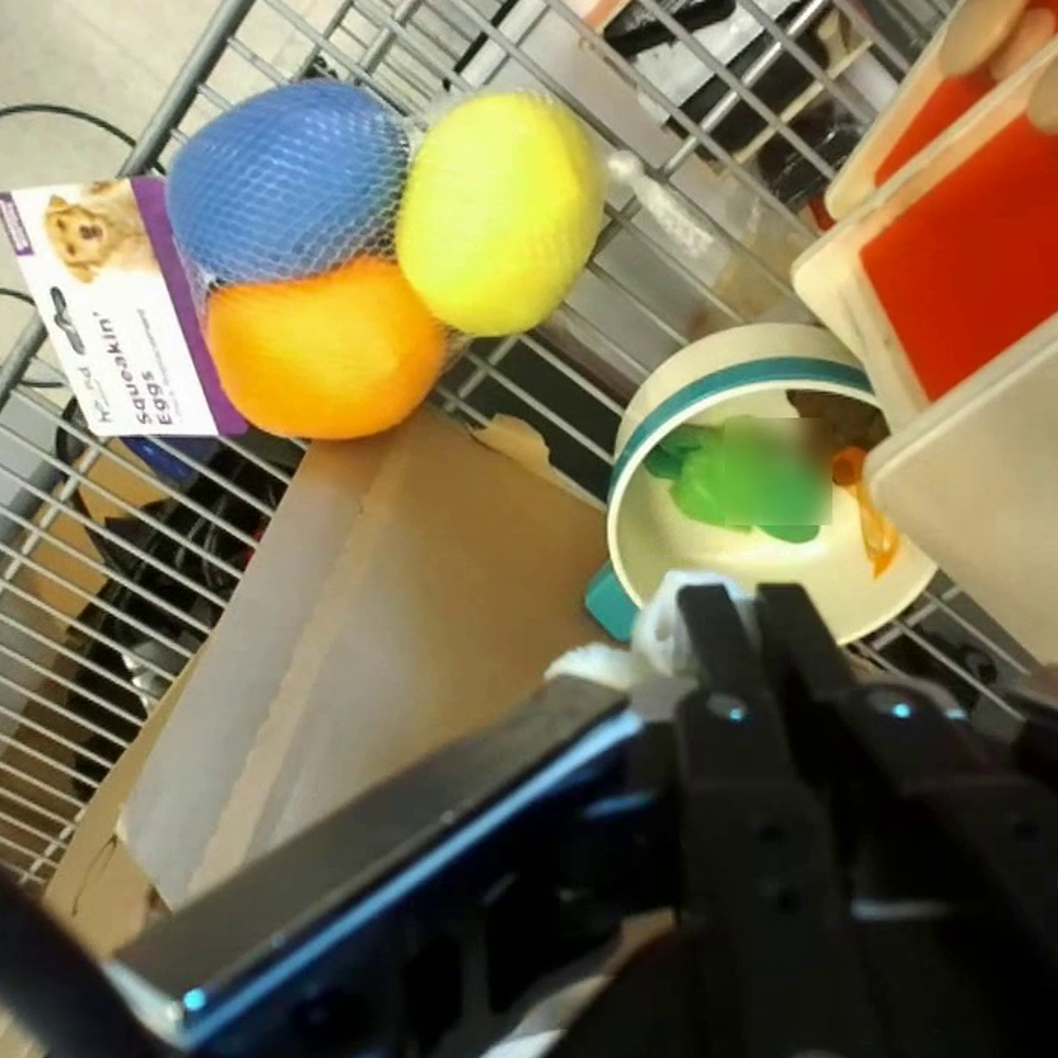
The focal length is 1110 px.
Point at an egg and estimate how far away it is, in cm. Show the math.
Position in the image: (362, 303)
Edges: (221, 378), (446, 328)
Size in the image = sqrt((446 - 221)^2 + (378 - 328)^2) = 230 px
Actual size ≈ 8.3 cm
Distance = focal length * actual size / size in the image = 1110 * 8.3 / 230 = 40.1 cm
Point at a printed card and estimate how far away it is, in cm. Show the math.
Position in the image: (114, 326)
Edges: (75, 183), (164, 436)
Size in the image = sqrt((164 - 75)^2 + (436 - 183)^2) = 268 px
Actual size ≈ 9.9 cm
Distance = focal length * actual size / size in the image = 1110 * 9.9 / 268 = 41.0 cm
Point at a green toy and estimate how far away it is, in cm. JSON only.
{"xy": [725, 479], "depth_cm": 42.4}
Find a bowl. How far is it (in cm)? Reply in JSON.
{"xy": [704, 365], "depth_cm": 39.1}
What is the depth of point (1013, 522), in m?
0.205
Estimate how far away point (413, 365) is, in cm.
38.7
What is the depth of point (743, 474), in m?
0.423
